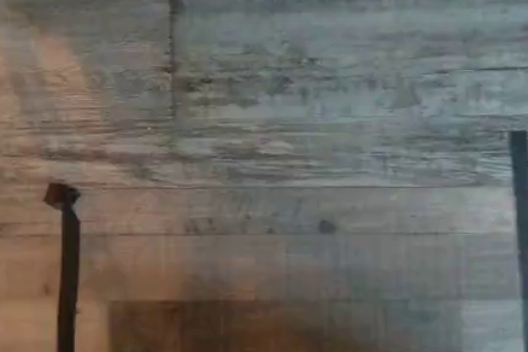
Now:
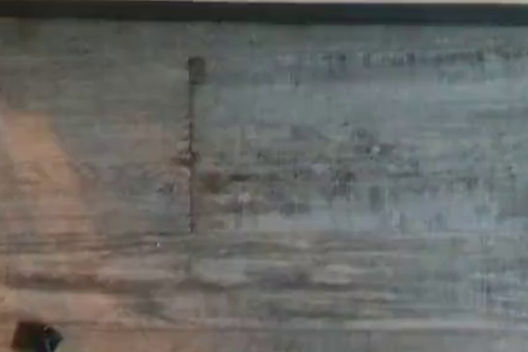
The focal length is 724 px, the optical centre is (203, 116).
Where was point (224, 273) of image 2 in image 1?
[196, 148]
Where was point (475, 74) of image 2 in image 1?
[374, 7]
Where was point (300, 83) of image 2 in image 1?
[250, 14]
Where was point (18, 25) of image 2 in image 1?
out of view
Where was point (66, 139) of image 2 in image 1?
[81, 53]
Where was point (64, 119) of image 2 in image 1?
[80, 39]
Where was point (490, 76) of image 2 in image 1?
[385, 9]
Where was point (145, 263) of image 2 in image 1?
[139, 142]
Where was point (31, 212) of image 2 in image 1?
[56, 106]
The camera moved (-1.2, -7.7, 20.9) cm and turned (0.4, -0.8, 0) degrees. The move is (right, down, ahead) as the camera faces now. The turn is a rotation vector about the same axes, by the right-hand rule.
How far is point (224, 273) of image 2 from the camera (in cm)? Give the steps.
Same point in image 1: (196, 148)
Lens distortion: small
Without the rotation = (196, 148) rotated by (-0.4, 0.8, 0) degrees = (206, 153)
Parallax in y = 153 - 273 = -120 px
Pixels from centre = 153 - 116 = 37 px
Depth = (focal length * move down - pixels from centre * move ahead) / parallax = (724 * (-7.7) - 37 * 20.9) / (-120) = (-5574.8 - 773.3) / (-120) = -6348.1 / (-120) = 52.9 cm
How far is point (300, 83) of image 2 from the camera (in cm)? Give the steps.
Same point in image 1: (250, 14)
Lens distortion: small
Without the rotation = (250, 14) rotated by (-0.4, 0.8, 0) degrees = (260, 19)
Parallax in y = 19 - 83 = -64 px
Pixels from centre = 19 - 116 = -97 px
Depth = (focal length * move down - pixels from centre * move ahead) / parallax = (724 * (-7.7) - (-97) * 20.9) / (-64) = (-5574.8 - (-2027.3)) / (-64) = -3547.5 / (-64) = 55.4 cm
